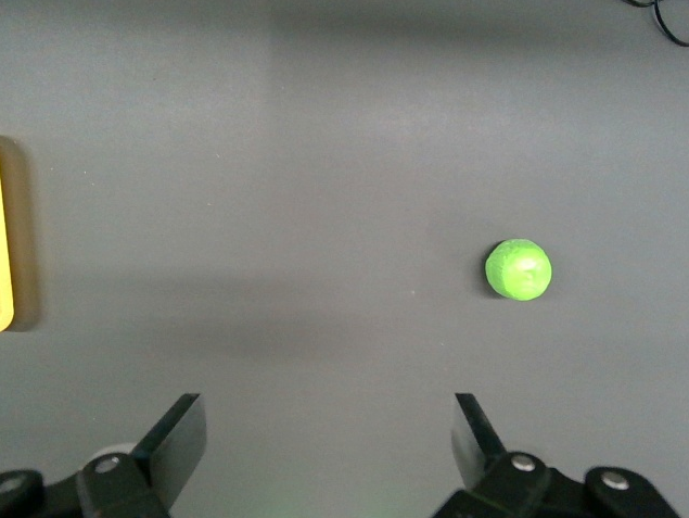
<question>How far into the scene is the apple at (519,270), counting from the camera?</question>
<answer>19.1 inches</answer>
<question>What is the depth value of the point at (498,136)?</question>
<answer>20.6 inches</answer>
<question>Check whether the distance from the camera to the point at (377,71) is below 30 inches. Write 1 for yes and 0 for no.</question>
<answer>1</answer>
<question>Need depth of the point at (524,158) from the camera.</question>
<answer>20.8 inches</answer>
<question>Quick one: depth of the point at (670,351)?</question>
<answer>22.7 inches</answer>
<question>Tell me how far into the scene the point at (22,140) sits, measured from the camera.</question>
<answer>21.0 inches</answer>
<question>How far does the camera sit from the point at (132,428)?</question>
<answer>24.3 inches</answer>
